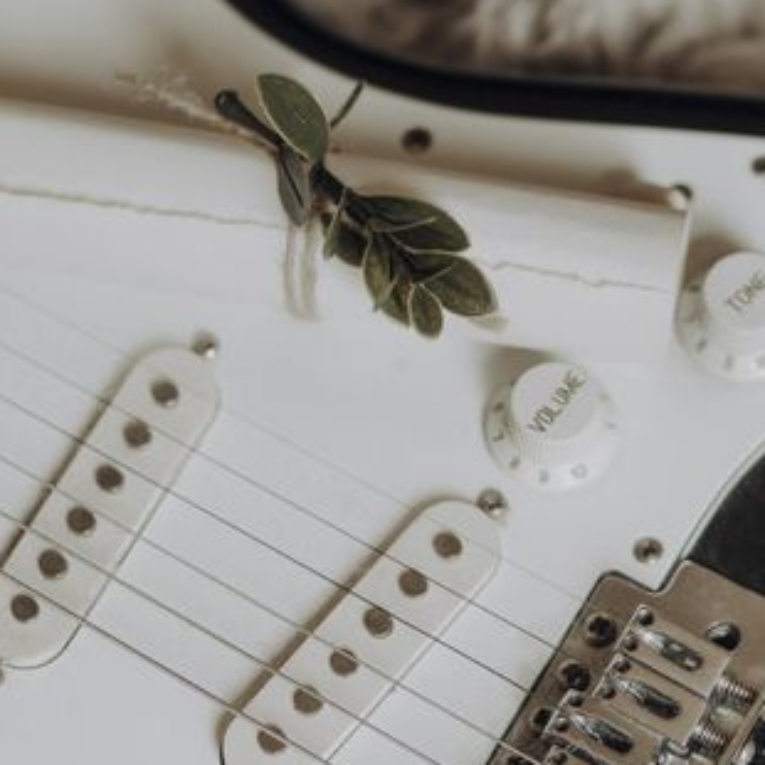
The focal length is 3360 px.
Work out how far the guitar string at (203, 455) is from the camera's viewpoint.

66.8 centimeters

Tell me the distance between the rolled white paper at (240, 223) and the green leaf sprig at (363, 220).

2.6 centimeters

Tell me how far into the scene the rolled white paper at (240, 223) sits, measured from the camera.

66.1 centimeters

